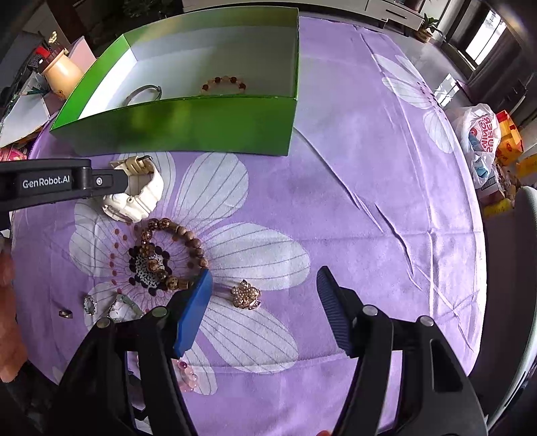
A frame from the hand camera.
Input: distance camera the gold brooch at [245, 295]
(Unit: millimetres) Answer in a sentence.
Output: From the lens, the gold brooch at [245, 295] is about 143 mm away.
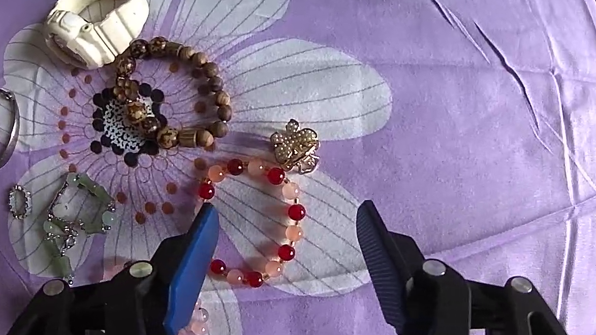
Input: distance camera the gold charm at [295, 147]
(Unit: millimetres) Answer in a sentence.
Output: From the lens, the gold charm at [295, 147] is about 138 mm away.
